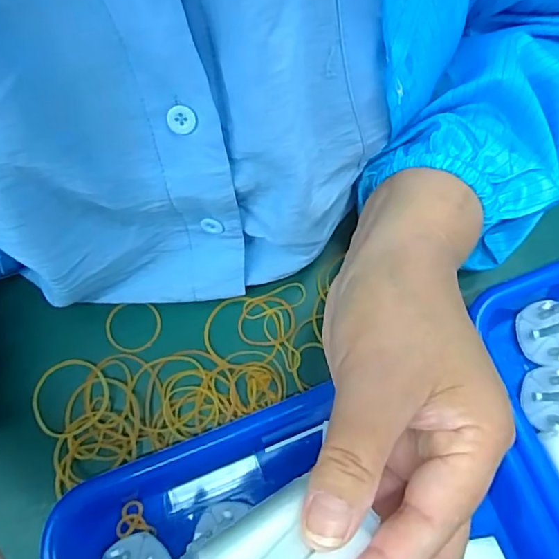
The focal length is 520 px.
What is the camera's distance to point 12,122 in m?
0.18

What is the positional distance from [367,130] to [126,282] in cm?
16.5

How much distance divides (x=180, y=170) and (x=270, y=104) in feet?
0.19

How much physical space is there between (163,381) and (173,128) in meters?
0.16

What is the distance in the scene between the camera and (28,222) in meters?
0.22

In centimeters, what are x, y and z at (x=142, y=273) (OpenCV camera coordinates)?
(-8.1, -0.4, 30.5)

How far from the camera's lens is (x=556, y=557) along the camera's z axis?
270mm

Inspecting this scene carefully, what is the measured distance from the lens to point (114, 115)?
0.21 meters

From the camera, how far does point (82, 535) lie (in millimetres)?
284

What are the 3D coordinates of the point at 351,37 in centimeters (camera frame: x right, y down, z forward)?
(2.9, -9.7, 20.2)

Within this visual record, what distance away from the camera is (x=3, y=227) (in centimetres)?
22.0

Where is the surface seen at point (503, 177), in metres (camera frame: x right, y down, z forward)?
(0.105, -0.048, 0.241)

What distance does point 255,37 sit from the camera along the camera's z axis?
182 millimetres

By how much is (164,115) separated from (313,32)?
0.07 metres

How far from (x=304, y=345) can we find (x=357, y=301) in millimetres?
125

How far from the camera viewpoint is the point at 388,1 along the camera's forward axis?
0.591 ft

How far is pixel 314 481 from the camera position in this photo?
18.1 cm

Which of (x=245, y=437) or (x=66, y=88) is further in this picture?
(x=245, y=437)

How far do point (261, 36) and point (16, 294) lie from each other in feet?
0.79

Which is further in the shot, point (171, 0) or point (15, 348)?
point (15, 348)

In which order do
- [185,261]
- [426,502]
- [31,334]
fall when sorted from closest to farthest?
1. [426,502]
2. [185,261]
3. [31,334]

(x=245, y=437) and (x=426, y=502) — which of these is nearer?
(x=426, y=502)

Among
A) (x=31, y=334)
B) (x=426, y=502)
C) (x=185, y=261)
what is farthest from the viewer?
(x=31, y=334)
